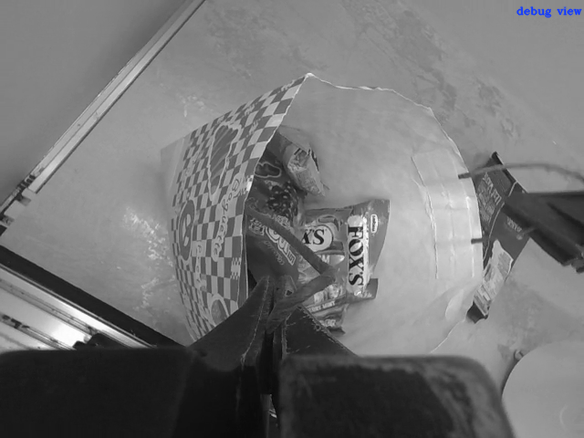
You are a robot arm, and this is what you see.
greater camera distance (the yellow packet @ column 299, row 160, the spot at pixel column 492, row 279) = the spot at pixel column 492, row 279
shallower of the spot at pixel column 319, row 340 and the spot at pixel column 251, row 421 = the spot at pixel column 251, row 421
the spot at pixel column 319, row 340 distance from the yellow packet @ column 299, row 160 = 14 in
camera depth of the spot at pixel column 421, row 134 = 15 in
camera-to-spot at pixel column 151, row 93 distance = 19 in
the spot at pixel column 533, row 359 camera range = 23 in
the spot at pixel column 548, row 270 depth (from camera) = 27 in
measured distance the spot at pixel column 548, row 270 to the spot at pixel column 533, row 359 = 8 in
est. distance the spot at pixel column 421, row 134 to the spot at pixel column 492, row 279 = 14 in
